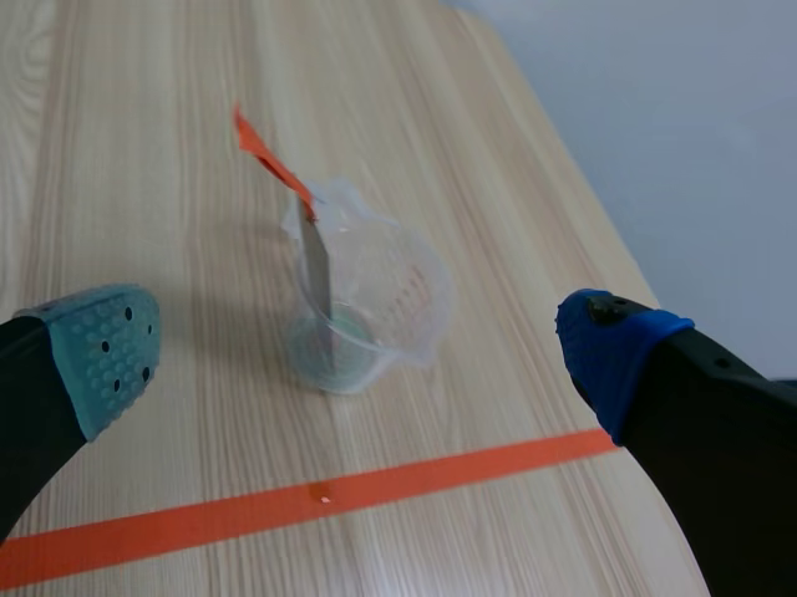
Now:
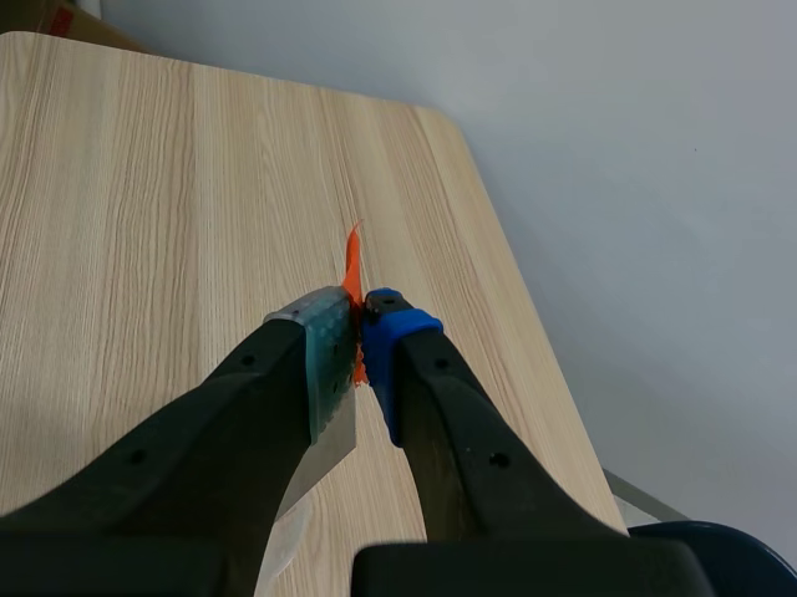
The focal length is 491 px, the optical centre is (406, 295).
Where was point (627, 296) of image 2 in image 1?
[654, 215]
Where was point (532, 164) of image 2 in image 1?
[569, 71]
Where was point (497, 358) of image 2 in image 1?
[568, 226]
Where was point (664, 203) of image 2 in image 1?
[700, 108]
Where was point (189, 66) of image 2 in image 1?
out of view
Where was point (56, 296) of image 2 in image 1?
[130, 111]
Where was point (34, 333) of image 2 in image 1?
[112, 141]
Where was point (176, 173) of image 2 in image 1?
[236, 22]
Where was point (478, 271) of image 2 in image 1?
[537, 151]
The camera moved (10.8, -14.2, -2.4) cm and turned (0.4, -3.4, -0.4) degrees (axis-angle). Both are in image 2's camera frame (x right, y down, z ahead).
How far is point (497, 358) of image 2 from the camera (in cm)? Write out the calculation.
Match in image 1: (568, 226)
Lens distortion: small
With the camera's turn undone = (568, 226) rotated by (-0.4, 3.4, 0.4) degrees = (601, 229)
Shift in y = 229 - 358 = -129 px
Pixels from centre = 229 - 295 = -66 px
Depth = (focal length · move down - pixels from centre · move ahead) / shift = (491 · (-14.2) - (-66) · (-2.4)) / (-129) = (-6972.2 - 158.4) / (-129) = -7130.6 / (-129) = 55.3 cm
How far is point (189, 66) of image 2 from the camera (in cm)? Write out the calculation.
Match in image 1: out of view, so can't triangulate
Depth by eye ≈ 61.8 cm
